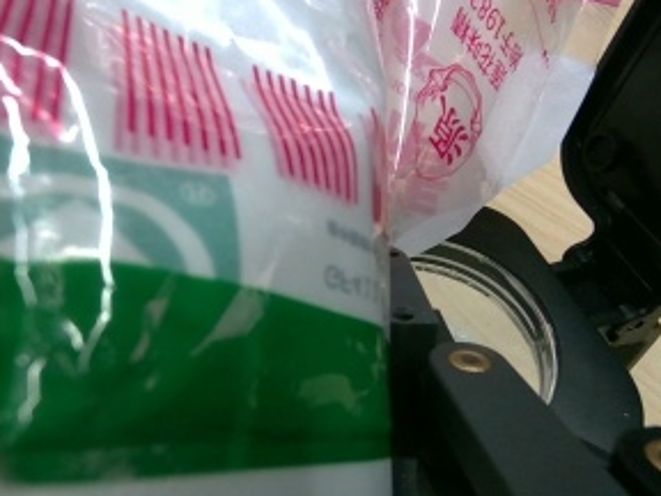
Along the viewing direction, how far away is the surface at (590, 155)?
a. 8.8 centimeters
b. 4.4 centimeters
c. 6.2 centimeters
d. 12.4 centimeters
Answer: d.
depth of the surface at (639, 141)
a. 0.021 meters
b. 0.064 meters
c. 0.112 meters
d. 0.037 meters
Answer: c.
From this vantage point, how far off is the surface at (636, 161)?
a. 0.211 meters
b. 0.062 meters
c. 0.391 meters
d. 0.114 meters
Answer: d.
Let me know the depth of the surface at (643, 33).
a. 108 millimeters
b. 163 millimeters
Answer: a.
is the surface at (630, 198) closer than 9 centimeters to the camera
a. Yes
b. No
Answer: b.
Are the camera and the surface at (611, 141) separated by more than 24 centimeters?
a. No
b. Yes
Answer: a.
